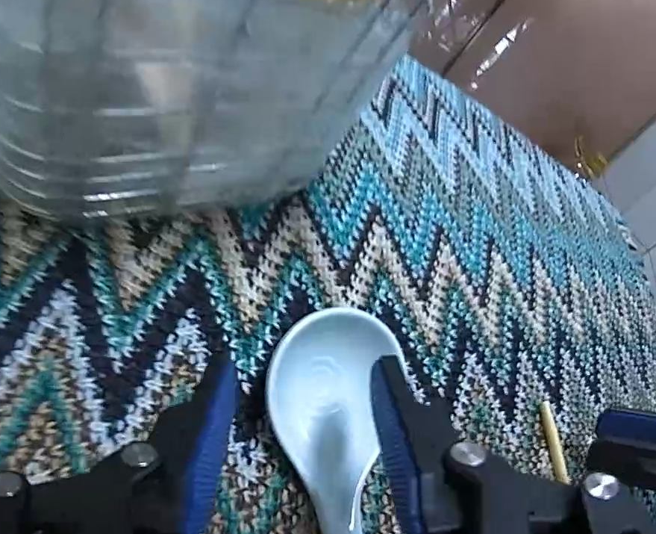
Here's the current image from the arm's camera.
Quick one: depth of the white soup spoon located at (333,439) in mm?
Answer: 134 millimeters
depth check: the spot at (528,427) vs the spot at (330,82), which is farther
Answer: the spot at (528,427)
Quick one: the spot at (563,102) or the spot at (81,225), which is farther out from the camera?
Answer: the spot at (563,102)
